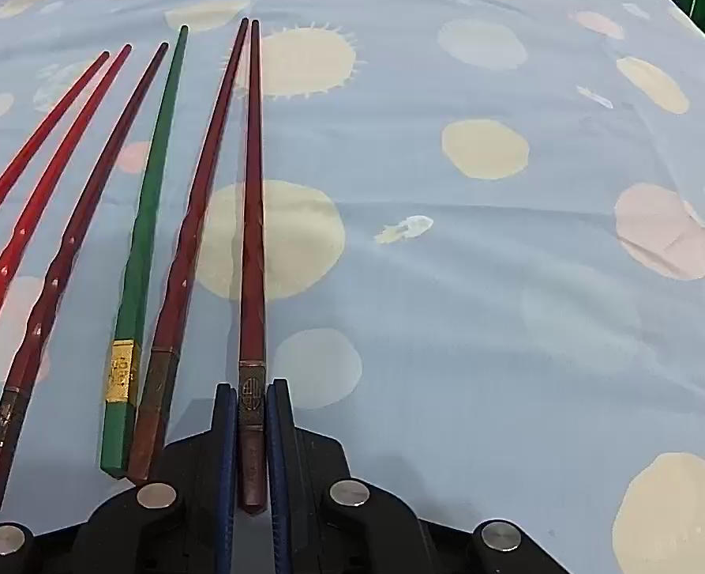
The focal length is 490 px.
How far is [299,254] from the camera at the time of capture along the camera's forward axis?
0.15 meters

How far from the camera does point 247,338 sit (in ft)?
0.45

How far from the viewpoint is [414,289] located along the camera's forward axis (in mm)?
147

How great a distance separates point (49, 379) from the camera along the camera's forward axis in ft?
0.42

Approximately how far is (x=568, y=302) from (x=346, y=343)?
0.235ft

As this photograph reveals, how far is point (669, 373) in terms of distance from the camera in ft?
0.43

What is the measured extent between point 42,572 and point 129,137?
0.18m

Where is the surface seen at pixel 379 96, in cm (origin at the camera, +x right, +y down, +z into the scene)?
(1.4, -8.0, 19.9)

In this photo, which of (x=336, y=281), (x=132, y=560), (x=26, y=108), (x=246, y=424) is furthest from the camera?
(x=26, y=108)

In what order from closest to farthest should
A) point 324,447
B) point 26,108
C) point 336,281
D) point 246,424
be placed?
point 324,447, point 246,424, point 336,281, point 26,108

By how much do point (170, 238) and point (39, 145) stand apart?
10.3 cm

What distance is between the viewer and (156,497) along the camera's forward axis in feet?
0.22

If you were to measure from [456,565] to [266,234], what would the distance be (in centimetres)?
11.9

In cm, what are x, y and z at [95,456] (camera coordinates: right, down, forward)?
(-6.9, 4.8, 11.6)

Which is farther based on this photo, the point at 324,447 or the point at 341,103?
the point at 341,103

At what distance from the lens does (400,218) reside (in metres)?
0.16

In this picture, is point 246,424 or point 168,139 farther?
point 168,139

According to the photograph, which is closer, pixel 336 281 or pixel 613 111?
pixel 336 281

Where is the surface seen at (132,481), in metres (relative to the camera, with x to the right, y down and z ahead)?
(-0.056, 0.052, 0.113)

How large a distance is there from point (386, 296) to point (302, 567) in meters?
0.09

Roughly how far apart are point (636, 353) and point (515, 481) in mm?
58

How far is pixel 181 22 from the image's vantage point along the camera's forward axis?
9.68 inches

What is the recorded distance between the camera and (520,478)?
0.383 ft
